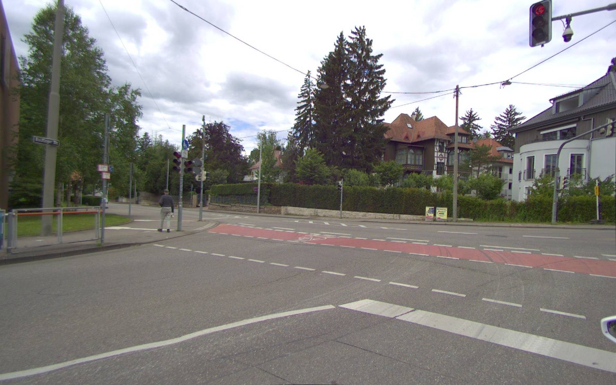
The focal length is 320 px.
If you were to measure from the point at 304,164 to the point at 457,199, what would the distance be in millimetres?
15544

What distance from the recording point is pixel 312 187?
1248 inches

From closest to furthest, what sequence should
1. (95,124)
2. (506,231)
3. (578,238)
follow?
(578,238), (506,231), (95,124)

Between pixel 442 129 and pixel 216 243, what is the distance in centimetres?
5155

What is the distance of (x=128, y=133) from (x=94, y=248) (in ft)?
46.1

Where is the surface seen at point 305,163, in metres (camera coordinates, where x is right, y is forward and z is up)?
(-0.57, 34.05, 3.25)

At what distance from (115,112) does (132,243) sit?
555 inches

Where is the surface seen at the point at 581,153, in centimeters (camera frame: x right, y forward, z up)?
(2582, 3010, 376)

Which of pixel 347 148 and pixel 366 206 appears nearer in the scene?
pixel 366 206

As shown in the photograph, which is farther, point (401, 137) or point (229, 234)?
point (401, 137)

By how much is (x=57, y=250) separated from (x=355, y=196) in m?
23.7

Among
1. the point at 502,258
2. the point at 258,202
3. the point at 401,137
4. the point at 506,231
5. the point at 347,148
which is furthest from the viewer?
the point at 401,137

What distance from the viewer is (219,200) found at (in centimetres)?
4166

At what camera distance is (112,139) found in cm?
1912

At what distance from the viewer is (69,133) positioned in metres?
17.7

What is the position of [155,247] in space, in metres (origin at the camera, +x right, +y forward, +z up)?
(-4.36, 8.91, -1.44)

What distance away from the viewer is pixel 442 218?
2441 cm

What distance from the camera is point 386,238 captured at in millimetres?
10894

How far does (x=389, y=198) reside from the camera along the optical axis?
2765cm

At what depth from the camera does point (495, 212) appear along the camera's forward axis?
24.3m

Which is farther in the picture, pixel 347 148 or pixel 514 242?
pixel 347 148

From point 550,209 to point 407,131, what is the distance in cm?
3699

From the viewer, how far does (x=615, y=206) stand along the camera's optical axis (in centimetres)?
2236
